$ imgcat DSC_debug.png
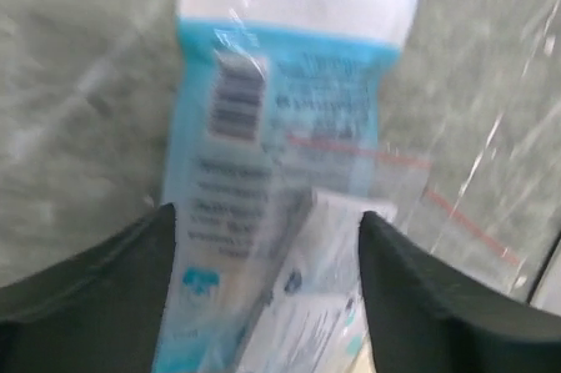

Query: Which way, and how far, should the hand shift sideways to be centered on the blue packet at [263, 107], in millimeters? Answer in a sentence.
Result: The off-center distance of the blue packet at [263, 107] from the gripper centerline is 3 millimetres to the left.
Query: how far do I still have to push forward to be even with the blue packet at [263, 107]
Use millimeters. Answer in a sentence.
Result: Along the tool axis, the blue packet at [263, 107] sits beyond the tool tip by 42 millimetres.
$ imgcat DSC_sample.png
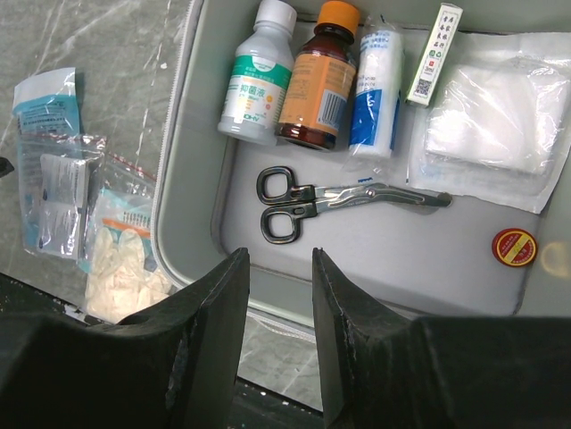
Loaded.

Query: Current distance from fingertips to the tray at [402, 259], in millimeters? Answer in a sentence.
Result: From the end effector fingertips to the tray at [402, 259] it is 139 millimetres.
